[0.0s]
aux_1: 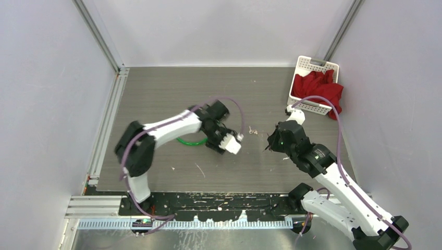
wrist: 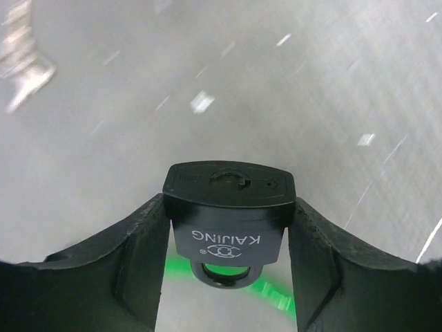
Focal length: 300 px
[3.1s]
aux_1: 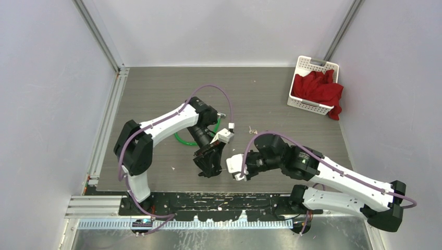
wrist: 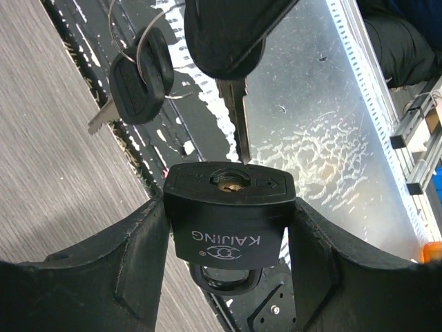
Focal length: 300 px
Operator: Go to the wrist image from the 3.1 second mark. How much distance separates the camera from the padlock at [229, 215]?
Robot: about 121mm
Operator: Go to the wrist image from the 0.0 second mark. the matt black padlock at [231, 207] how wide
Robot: about 49mm
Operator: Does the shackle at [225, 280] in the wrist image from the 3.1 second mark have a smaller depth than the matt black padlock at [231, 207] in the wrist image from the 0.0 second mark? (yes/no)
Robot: no
